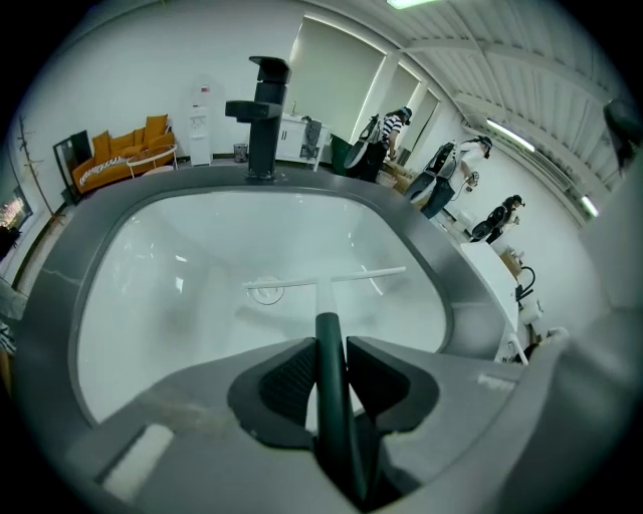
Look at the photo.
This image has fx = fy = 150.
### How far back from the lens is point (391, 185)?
about 206.5 cm

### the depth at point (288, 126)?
about 155.8 cm

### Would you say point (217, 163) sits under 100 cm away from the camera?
no

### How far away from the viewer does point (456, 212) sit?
about 306.5 cm

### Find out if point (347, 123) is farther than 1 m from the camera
yes

